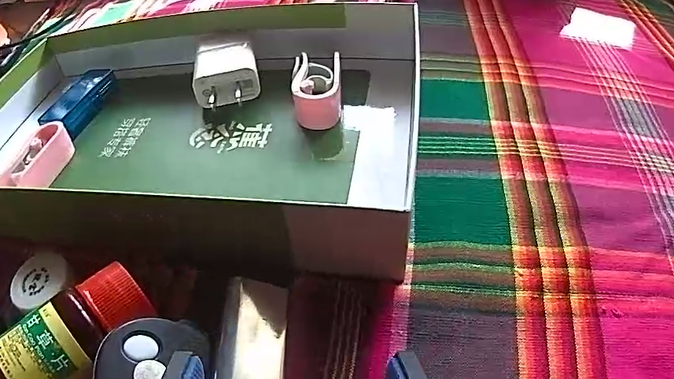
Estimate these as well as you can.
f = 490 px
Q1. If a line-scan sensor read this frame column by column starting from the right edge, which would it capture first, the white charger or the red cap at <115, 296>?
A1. the white charger

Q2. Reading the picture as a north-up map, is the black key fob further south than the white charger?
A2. yes

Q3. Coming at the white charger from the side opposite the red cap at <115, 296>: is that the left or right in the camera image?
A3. right

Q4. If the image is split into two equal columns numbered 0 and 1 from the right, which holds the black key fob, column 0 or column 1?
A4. column 1

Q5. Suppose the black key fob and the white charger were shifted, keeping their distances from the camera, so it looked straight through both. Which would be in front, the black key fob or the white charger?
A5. the black key fob

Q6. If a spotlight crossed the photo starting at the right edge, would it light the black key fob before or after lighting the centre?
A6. after

